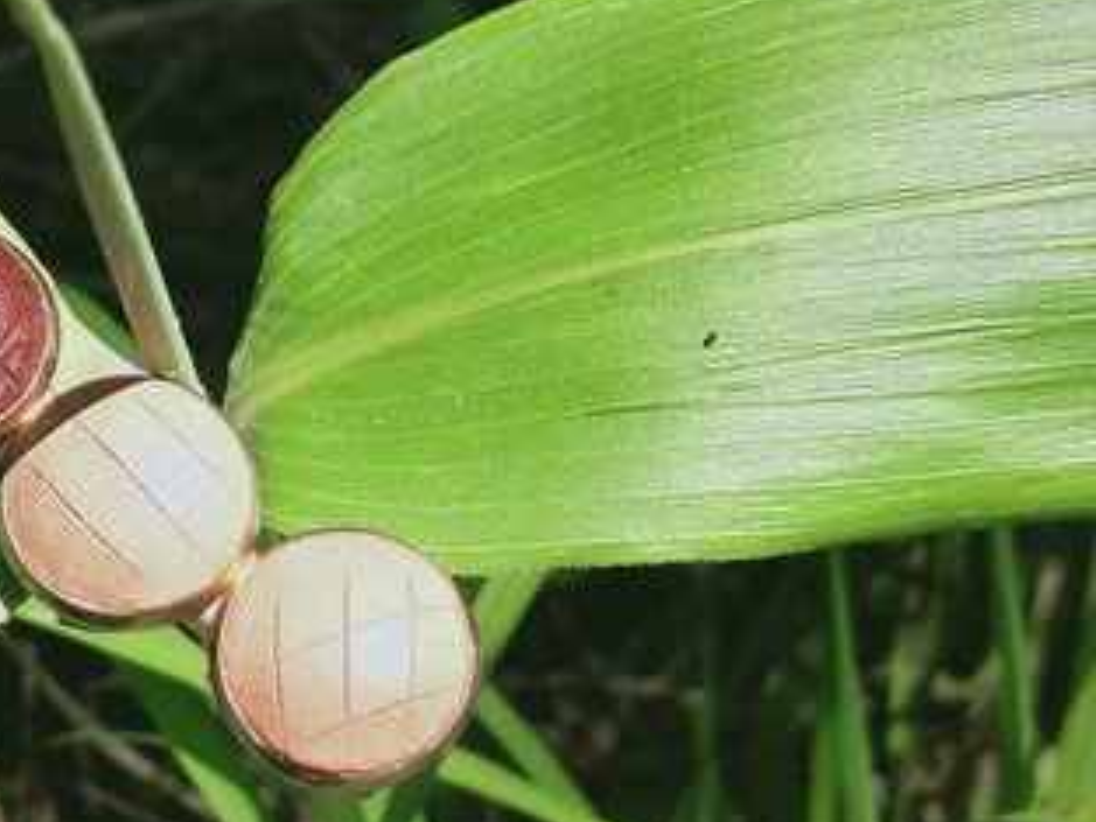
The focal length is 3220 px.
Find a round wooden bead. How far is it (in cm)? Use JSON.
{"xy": [344, 659], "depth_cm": 23.0}
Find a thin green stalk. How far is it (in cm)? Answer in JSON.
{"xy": [57, 64], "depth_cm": 21.8}
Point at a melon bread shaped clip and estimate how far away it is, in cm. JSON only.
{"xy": [57, 449], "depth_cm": 23.7}
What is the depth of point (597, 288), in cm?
24.6
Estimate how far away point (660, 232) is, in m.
0.245
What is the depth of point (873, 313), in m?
0.236
